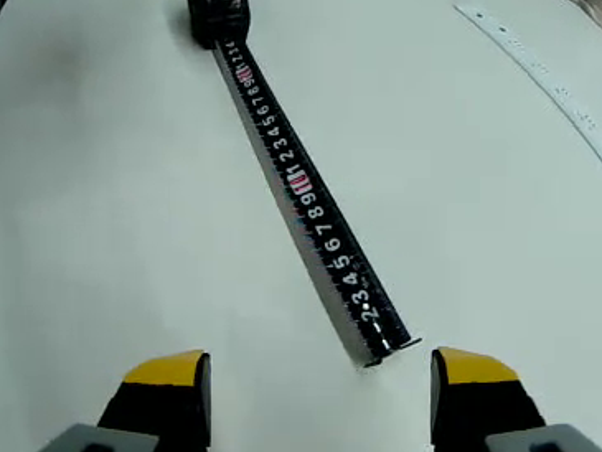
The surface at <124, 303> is 0.0 cm above the table.
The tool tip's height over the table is 3.5 cm.
